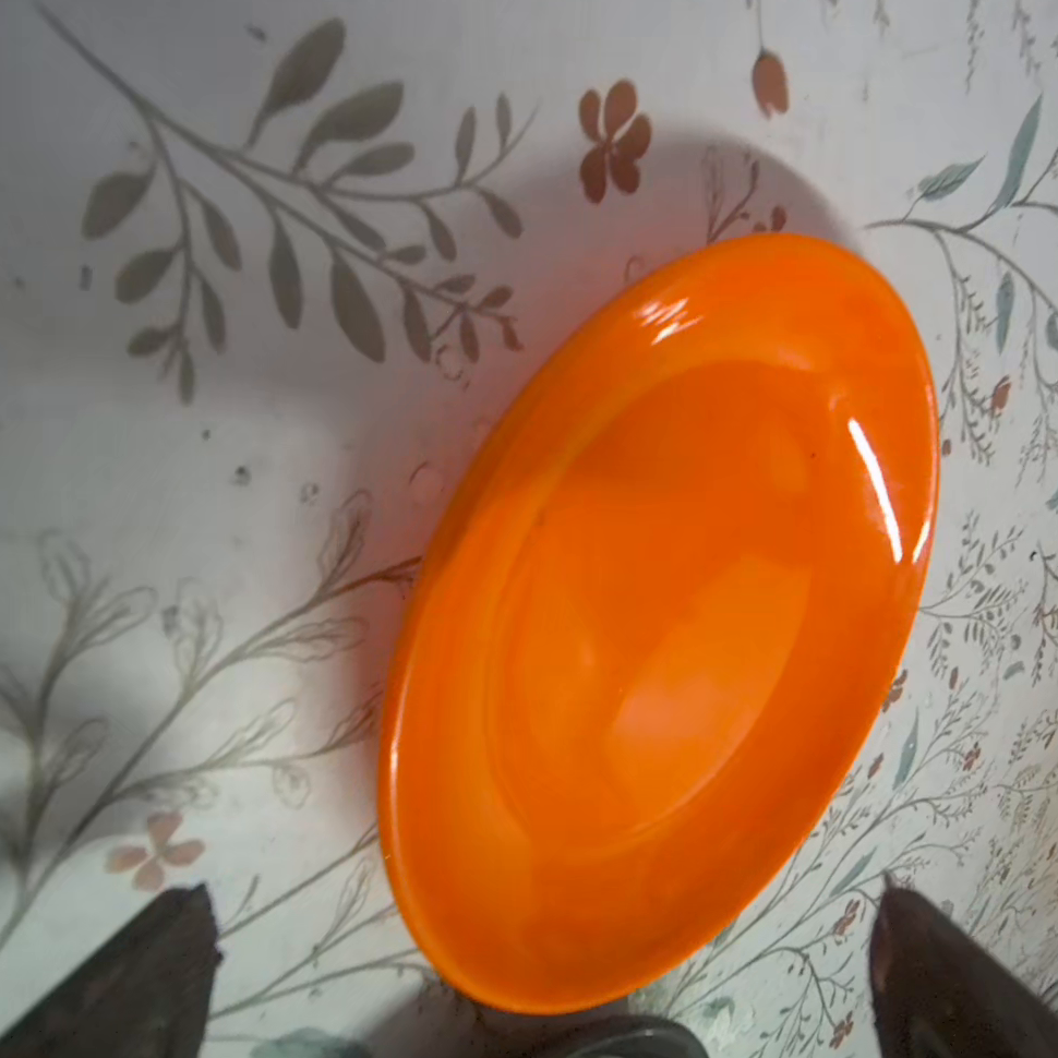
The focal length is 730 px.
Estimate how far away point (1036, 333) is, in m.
0.232
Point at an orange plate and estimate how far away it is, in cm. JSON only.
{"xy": [670, 596], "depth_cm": 14.8}
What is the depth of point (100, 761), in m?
0.100
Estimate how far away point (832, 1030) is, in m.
0.308
